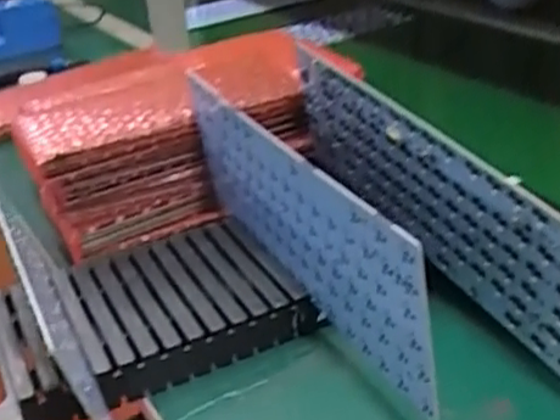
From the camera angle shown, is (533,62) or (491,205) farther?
(533,62)

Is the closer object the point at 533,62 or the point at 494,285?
the point at 494,285

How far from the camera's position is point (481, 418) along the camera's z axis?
1.541ft

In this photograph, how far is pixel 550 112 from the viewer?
1.23 metres

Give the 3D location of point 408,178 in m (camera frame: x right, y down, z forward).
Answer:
(0.090, -0.022, 0.556)

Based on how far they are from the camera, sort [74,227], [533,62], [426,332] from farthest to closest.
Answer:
[533,62] > [74,227] > [426,332]

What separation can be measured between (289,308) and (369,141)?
14.1cm

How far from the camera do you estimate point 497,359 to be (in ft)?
1.64

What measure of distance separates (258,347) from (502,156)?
2.892 feet

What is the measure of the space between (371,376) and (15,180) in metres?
0.51

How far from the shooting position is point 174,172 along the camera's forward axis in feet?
2.18

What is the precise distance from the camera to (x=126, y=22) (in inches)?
54.42

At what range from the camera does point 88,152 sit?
0.63 meters

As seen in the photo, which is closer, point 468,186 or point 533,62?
point 468,186

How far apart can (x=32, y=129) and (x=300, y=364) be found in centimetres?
30.1

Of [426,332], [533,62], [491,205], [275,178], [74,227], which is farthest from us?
[533,62]

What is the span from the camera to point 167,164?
2.164 feet

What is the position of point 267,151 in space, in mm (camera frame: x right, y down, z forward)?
(-8, -38, 512)

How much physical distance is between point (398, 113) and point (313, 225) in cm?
10.1

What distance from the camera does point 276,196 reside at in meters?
0.54

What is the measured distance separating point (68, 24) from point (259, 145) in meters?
1.07

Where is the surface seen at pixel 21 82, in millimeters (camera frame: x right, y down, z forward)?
(-367, -181, 1124)

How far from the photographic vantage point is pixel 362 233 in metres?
0.42
